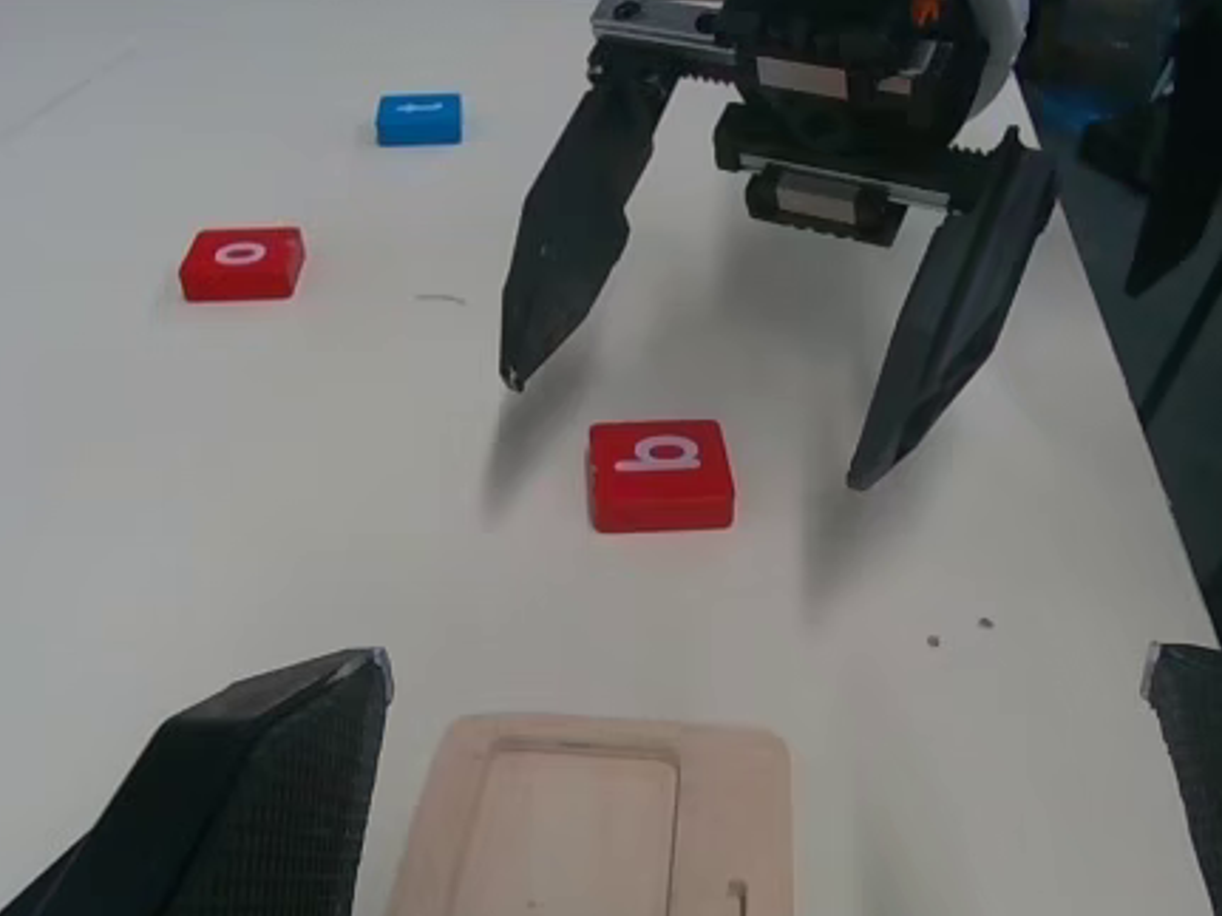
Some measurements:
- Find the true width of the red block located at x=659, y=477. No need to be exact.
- 32 millimeters
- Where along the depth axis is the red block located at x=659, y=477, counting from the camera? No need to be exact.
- 254 millimeters
